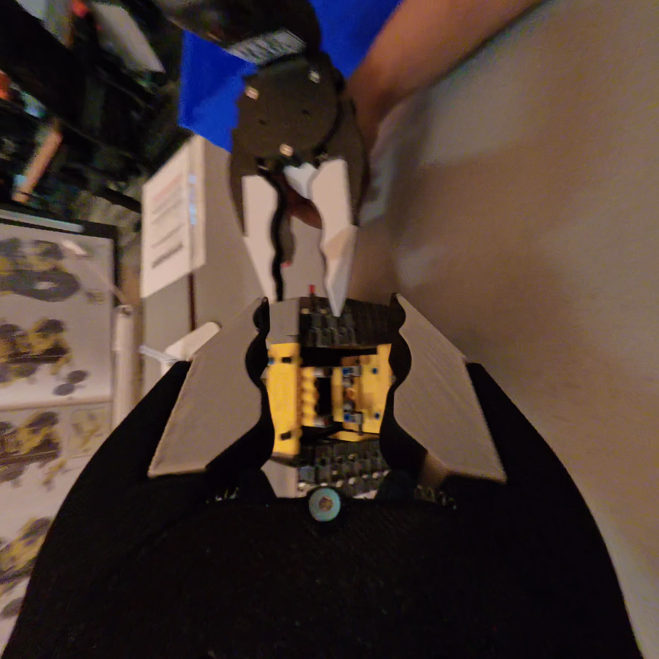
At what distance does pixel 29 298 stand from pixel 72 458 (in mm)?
152

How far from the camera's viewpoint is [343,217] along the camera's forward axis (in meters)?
0.18

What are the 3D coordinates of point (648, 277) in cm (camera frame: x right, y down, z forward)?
(21.4, -3.5, 18.5)

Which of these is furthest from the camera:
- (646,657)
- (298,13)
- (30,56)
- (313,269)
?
(30,56)

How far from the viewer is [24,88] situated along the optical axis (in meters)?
1.21

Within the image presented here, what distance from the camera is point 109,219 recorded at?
2.81 m

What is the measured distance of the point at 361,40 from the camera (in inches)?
11.11

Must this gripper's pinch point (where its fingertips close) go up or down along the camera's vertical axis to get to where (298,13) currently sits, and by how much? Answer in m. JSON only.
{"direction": "up", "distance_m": 0.149}

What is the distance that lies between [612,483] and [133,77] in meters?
3.99

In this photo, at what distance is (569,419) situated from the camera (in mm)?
198

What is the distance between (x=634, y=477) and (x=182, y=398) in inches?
10.50

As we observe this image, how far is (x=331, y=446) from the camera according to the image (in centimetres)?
19.2

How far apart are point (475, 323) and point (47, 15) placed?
3.76 m

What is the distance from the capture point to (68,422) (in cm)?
25.2

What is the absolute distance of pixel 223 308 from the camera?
43.2cm

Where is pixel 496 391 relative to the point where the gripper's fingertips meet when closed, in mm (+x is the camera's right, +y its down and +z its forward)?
(49, 33, -71)

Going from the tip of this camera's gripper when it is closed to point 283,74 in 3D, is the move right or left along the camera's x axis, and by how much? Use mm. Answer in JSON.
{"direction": "left", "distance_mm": 29}

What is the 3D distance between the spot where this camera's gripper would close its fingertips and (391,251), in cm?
16.7

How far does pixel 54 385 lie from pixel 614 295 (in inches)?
18.10

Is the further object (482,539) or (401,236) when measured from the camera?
(401,236)

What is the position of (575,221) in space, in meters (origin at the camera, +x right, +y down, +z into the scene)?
(0.188, -0.082, 0.211)

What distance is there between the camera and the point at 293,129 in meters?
0.18

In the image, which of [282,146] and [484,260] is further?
[484,260]

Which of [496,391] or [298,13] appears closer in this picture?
[496,391]

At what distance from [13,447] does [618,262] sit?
48.9 centimetres

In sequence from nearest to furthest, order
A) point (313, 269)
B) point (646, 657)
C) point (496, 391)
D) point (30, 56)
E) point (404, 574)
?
point (404, 574) < point (496, 391) < point (646, 657) < point (313, 269) < point (30, 56)

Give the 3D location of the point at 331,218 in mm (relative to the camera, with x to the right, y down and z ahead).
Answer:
(1, -74, 184)
